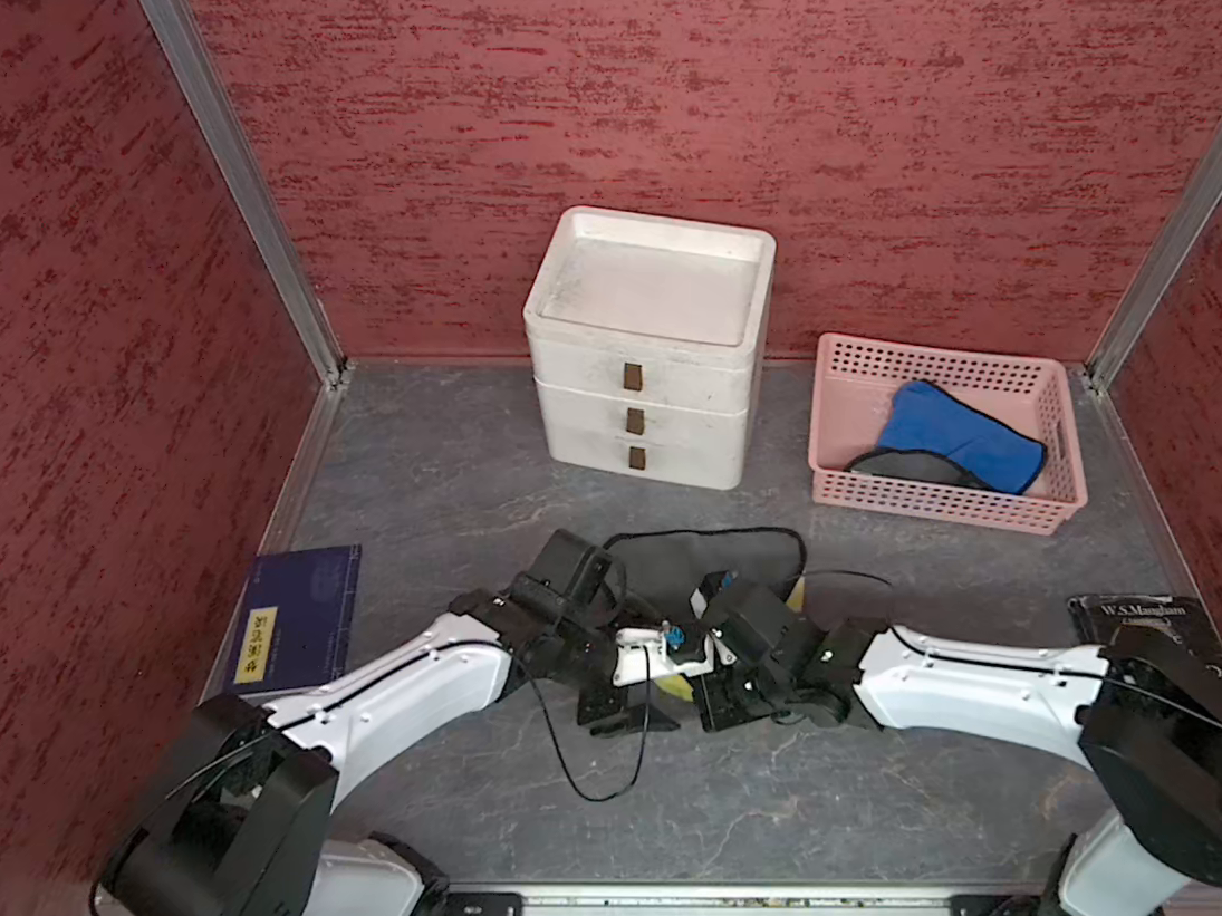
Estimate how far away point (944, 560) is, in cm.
102.3
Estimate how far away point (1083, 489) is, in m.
1.00
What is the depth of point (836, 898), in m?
0.79
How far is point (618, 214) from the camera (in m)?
1.02
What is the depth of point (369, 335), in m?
1.24
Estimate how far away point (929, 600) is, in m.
0.99
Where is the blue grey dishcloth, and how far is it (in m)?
(930, 433), 1.141 m
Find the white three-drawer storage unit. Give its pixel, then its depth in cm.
(647, 330), 92.7 cm
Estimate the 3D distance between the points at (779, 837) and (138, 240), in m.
0.90
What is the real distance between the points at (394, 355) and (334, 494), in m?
0.28
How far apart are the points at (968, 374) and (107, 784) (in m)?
1.13
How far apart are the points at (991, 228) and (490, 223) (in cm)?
67.0
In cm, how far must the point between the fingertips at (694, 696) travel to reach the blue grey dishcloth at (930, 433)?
52.0
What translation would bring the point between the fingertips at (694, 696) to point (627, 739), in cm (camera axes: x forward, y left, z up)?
1.3, 7.3, -5.0
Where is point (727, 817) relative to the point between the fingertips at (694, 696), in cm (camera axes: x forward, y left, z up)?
-3.8, -3.3, -11.1
